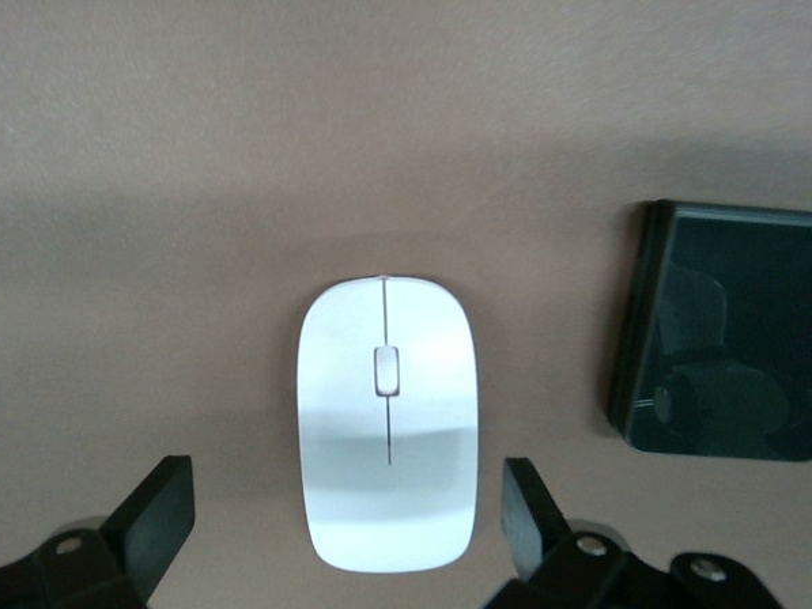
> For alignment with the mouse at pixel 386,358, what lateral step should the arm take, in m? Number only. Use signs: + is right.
+0.012
